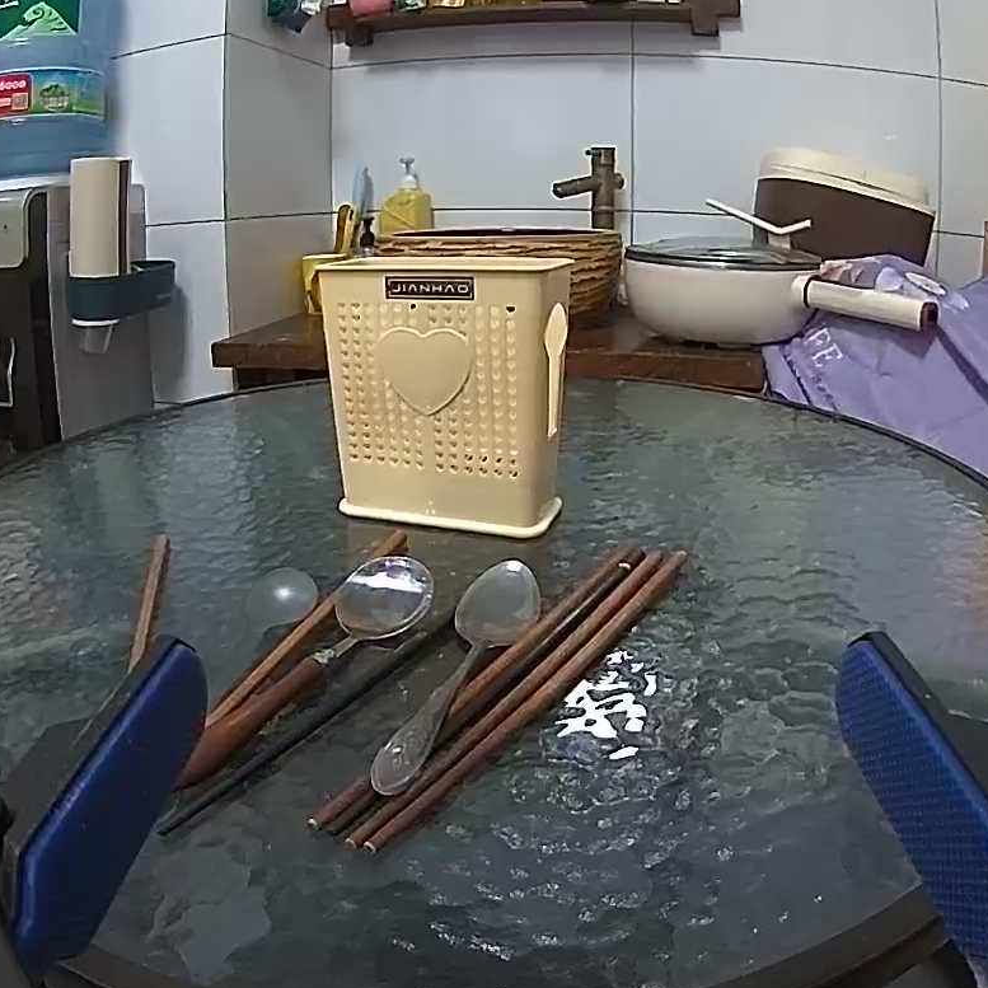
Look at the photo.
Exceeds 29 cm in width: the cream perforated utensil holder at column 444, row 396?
No.

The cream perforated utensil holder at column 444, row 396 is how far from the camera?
0.444 m.

